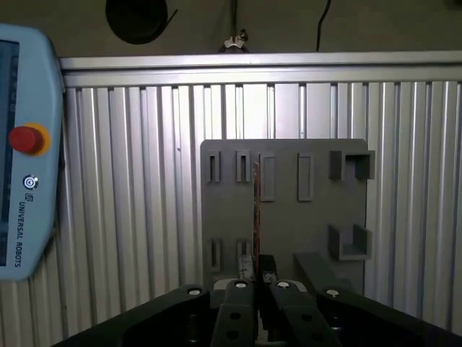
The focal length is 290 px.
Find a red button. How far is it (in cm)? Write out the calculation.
Position in the image: (26, 139)
Edge pixels: (25, 126), (25, 153)
Size in the image = 153 - 126 = 27 px
Actual size ≈ 2.9 cm
Depth = focal length × actual size / size in the image = 290 × 2.9 / 27 = 31.1 cm
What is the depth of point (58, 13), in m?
1.13
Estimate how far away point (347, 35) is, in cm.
115.7
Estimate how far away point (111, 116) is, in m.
0.35
